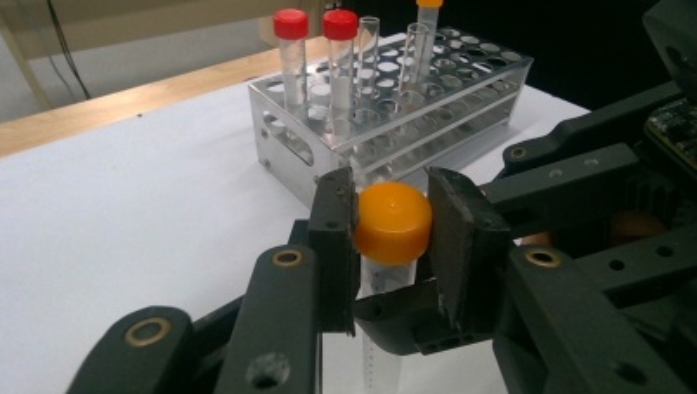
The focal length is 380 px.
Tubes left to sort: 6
Q: Between the spot at column 85, row 224 and the spot at column 132, row 131, which is further from where the shot was taken? Answer in JSON.
A: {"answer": "spot at column 132, row 131"}
Q: Based on this photo, what's the distance between the spot at column 44, row 325 and the orange cap at pixel column 396, row 223 (millimetres)? Answer in JSON.
A: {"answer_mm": 227}
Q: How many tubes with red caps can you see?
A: There are two tubes with red caps.
Q: How much depth separates the orange cap at pixel column 396, row 223 from the spot at column 203, row 32 (millimetres)? Answer in JSON.
A: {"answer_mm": 2183}
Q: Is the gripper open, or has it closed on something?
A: Closed on a capped tube
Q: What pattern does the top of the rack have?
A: The top of the rack has rows of round holes.
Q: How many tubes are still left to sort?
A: 6 tubes
